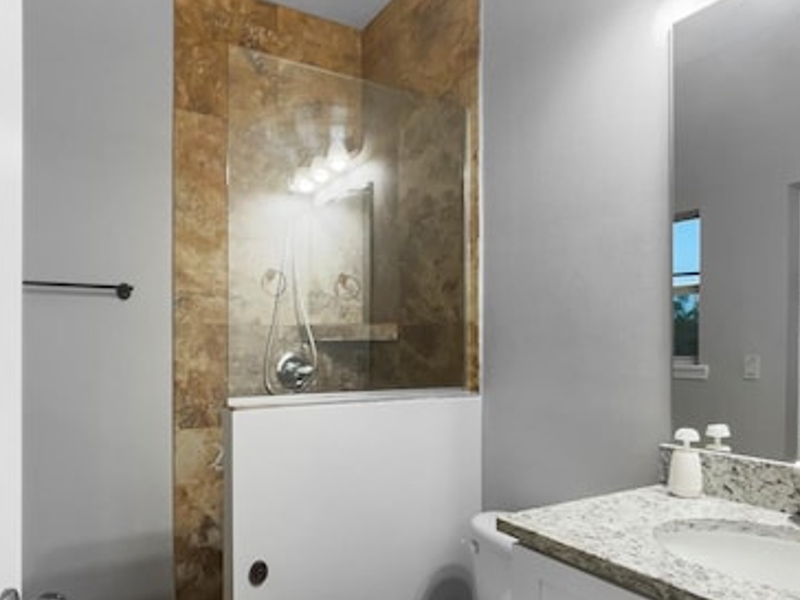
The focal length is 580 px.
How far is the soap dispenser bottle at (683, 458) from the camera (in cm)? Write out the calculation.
Edges: (685, 426), (685, 497)
Real span ~ 15.5 cm
Apparent span = 497 - 426 = 71 px
Depth = focal length * real span / apparent span = 580 * 15.5 / 71 = 126.6 cm
